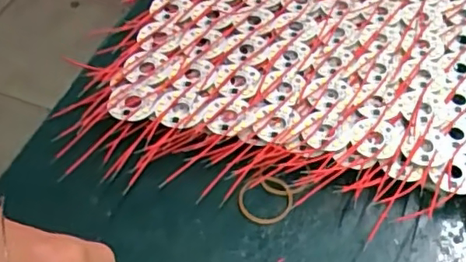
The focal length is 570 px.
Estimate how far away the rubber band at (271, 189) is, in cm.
34.3
